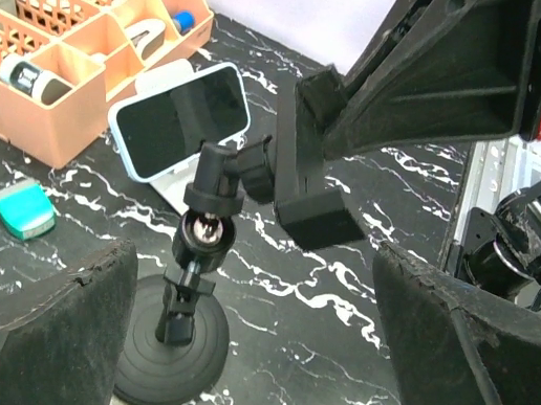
<question>which is nearer, the point at (343, 63) or the point at (340, 370)
Options: the point at (343, 63) | the point at (340, 370)</question>
<answer>the point at (340, 370)</answer>
<question>Along the viewing direction, how far away is the point at (150, 210)?
Options: 0.474 meters | 0.692 meters | 0.324 meters | 0.222 meters</question>
<answer>0.474 meters</answer>
<question>Is the point at (56, 134) farther from the camera than the point at (410, 99)?
Options: No | Yes</question>
<answer>Yes</answer>
<question>Quick one: depth of the point at (42, 54)?
Options: 0.452 meters | 0.651 meters</question>
<answer>0.452 meters</answer>
<question>From the camera, how far is the point at (414, 286)?
Options: 0.111 meters | 0.406 meters | 0.212 meters</question>
<answer>0.111 meters</answer>
<question>Please compute the straight-line distance between the point at (56, 134) and the point at (42, 54).
Options: 0.034 meters | 0.055 meters | 0.088 meters | 0.021 meters</question>
<answer>0.088 meters</answer>
